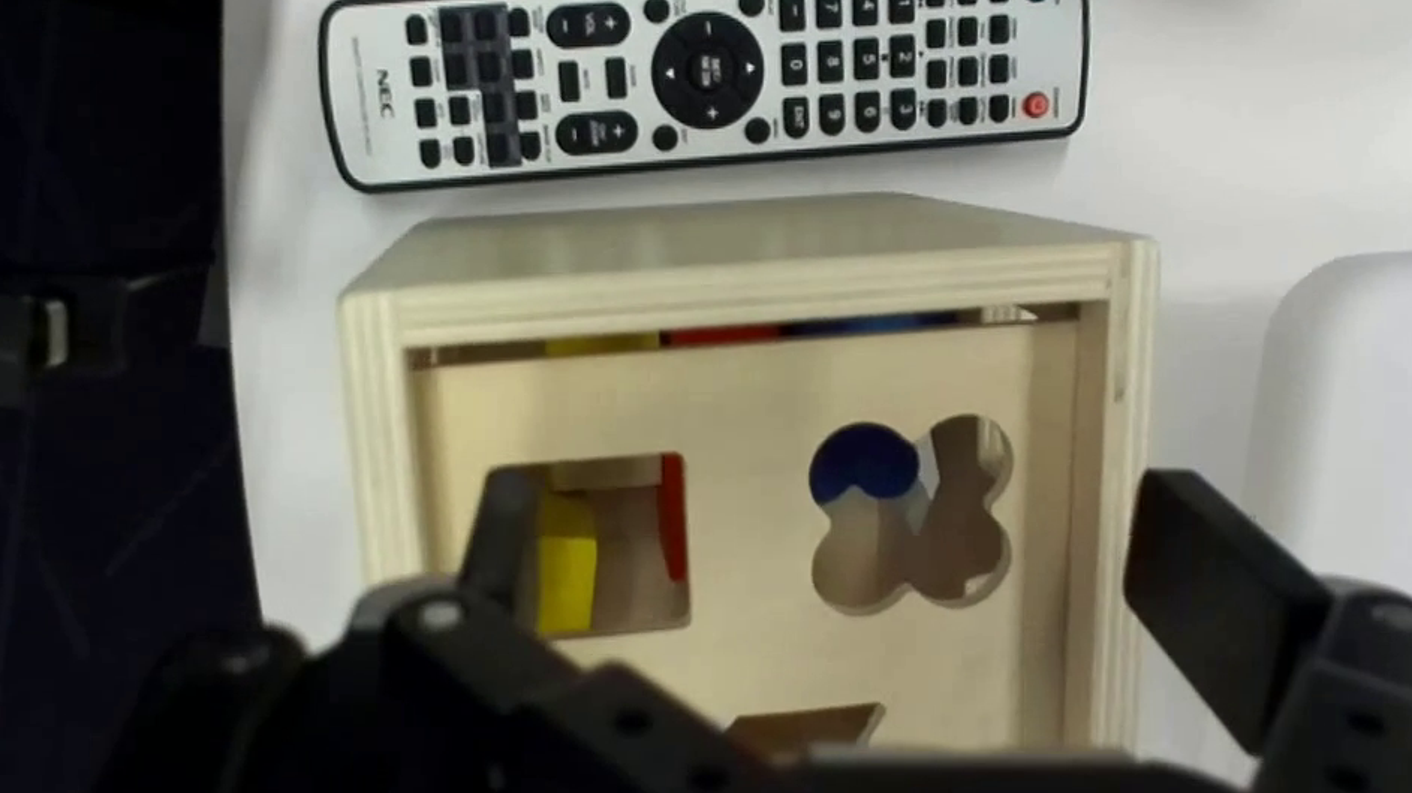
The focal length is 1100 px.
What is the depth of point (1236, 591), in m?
0.131
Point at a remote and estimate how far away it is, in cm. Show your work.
Position in the image: (707, 65)
Opposite edges: (324, 97), (1085, 40)
Size in the image = √((1085 - 324)² + (97 - 40)²) = 763 px
Physical size ≈ 20.2 cm
Distance from the camera = focal length × physical size / size in the image = 1100 × 20.2 / 763 = 29.1 cm
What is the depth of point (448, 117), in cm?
27.6
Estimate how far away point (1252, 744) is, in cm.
13.0
